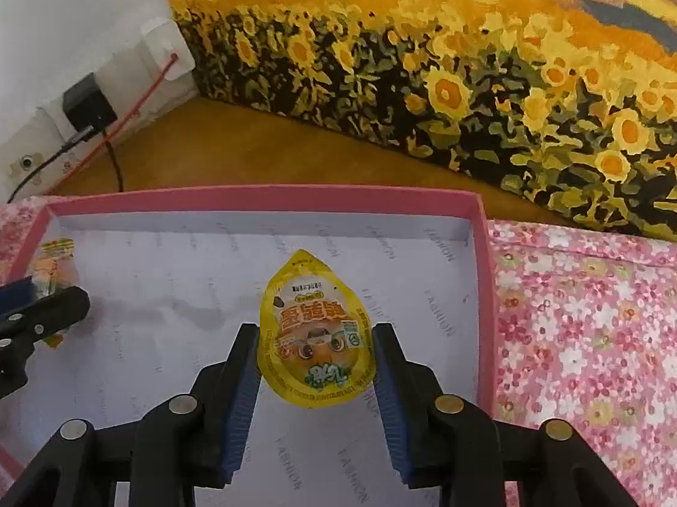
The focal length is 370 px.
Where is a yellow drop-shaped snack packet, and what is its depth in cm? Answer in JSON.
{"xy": [316, 357], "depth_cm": 10.4}
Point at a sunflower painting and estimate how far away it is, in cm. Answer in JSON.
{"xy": [565, 19], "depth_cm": 11.7}
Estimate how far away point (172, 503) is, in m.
0.048
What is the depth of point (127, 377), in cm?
16.6
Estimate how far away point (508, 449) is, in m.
0.063
